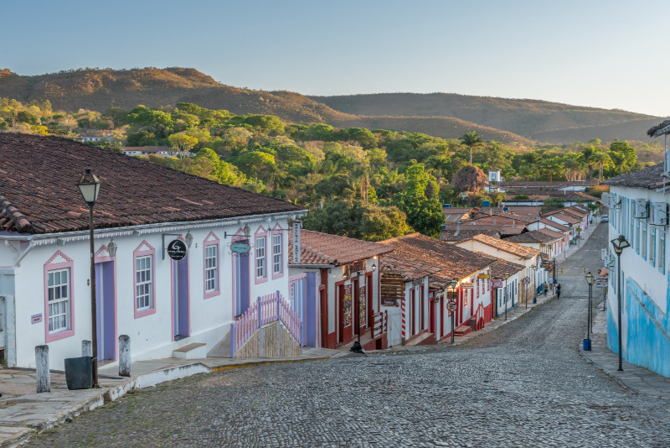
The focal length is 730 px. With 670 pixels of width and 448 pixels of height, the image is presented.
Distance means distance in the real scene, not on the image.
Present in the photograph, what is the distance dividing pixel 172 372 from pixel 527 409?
591 cm

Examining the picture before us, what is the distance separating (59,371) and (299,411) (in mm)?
4526

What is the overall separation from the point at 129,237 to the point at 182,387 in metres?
3.38

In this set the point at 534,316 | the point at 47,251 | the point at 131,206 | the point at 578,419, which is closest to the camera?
the point at 578,419

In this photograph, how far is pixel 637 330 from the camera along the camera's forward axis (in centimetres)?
1877

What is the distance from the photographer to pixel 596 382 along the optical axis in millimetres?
14195

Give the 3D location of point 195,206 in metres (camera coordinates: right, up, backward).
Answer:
(-3.07, 0.38, -16.06)

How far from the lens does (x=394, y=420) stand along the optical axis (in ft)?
29.2

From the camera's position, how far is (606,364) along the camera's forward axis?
1908 centimetres

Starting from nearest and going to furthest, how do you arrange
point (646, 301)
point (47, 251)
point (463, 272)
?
point (47, 251) → point (646, 301) → point (463, 272)

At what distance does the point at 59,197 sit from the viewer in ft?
42.6

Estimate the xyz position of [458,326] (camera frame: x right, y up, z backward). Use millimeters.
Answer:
(5991, -4975, -35375)

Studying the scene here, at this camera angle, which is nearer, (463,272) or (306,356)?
(306,356)

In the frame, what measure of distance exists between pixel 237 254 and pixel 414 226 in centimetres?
5201

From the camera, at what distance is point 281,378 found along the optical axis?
41.1ft

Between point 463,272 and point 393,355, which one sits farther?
point 463,272

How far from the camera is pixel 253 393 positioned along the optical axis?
10.8 meters

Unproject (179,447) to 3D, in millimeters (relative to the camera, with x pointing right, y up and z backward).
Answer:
(-1626, -2337, -7637)

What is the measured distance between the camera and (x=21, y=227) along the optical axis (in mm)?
10570

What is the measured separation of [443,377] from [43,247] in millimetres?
7165

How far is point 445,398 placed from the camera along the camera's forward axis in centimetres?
1067

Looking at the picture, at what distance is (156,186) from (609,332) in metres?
19.2

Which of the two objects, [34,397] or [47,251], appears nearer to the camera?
[34,397]
